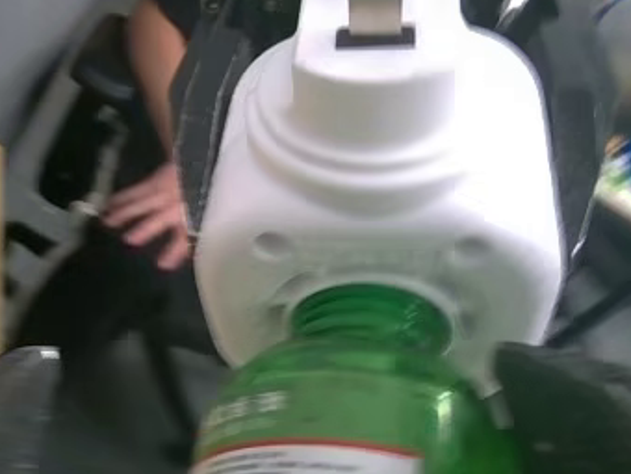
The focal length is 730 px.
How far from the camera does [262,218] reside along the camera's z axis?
97 millimetres

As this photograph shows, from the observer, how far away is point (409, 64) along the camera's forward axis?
3.52 inches

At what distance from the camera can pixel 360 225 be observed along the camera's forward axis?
3.77 inches

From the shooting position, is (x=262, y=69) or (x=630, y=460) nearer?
(x=630, y=460)

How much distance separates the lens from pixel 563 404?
0.085 m

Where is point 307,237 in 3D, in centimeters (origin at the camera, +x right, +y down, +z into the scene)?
(-0.1, 0.0, 9.8)

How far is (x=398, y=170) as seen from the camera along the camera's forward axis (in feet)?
0.305

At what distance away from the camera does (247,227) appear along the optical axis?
0.322 feet

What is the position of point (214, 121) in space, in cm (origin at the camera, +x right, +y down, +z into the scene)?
(-1.9, -2.1, 13.6)

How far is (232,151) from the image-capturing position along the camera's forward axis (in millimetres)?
108

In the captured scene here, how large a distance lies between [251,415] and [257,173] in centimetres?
3.2

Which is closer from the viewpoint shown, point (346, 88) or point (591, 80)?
point (346, 88)

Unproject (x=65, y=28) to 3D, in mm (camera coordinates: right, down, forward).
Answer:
(-284, -237, 826)

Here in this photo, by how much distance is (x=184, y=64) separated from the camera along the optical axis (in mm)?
152

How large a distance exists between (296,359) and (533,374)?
3.0 cm

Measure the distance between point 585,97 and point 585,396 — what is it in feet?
0.220

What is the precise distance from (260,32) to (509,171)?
0.076 meters

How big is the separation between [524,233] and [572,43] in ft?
0.195

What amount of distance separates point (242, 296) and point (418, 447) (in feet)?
0.113

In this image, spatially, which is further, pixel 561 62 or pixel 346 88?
pixel 561 62

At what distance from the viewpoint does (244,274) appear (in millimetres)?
104
